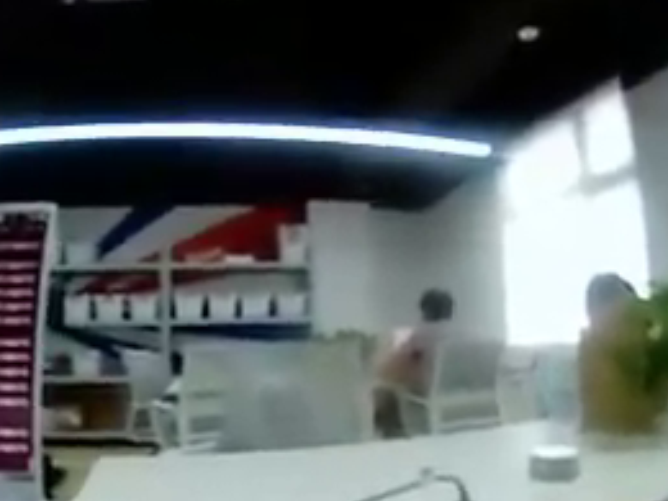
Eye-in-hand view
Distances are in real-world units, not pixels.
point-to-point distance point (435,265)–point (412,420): 3.1 m
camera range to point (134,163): 5.1 m
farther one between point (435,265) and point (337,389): point (435,265)
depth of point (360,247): 5.7 m
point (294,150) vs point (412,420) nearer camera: point (412,420)
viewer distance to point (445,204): 5.6 m
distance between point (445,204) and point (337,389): 4.3 m
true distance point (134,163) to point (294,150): 1.6 m
